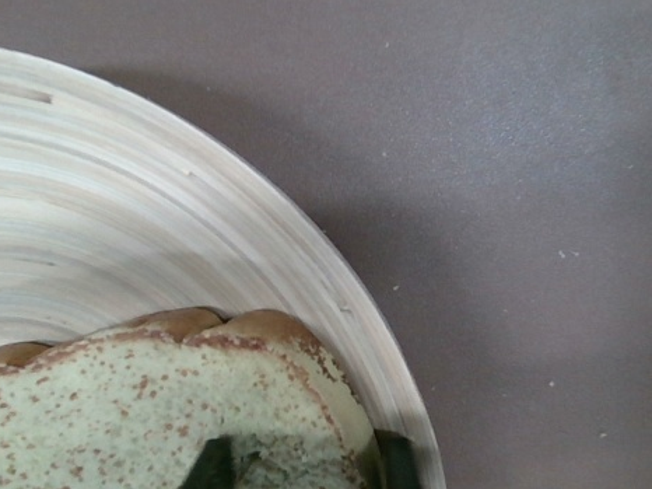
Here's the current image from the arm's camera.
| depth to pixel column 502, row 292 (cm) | 18.7 |
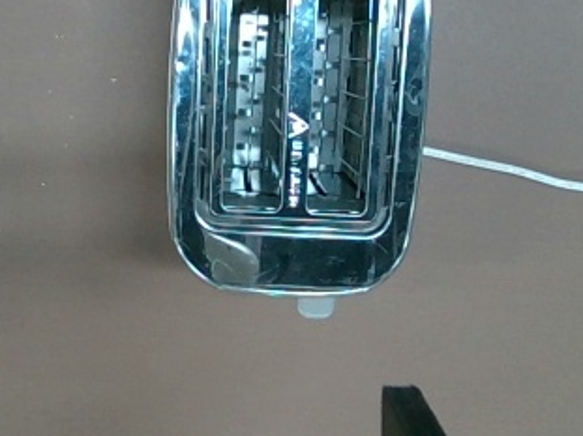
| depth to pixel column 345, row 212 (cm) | 45.7 |
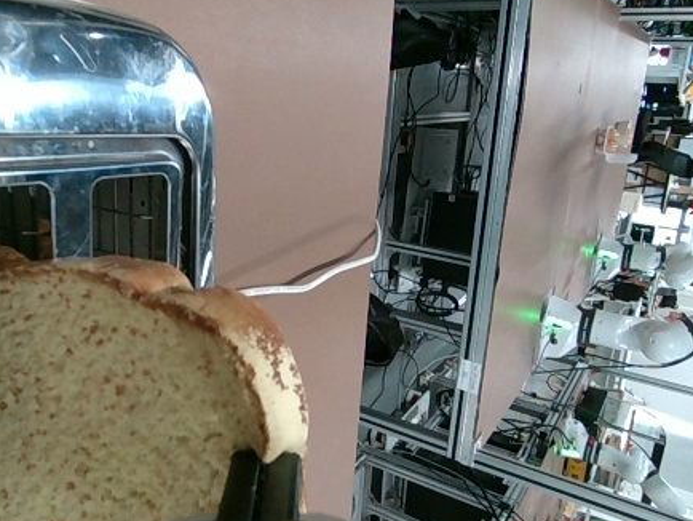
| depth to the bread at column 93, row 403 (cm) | 16.9 |
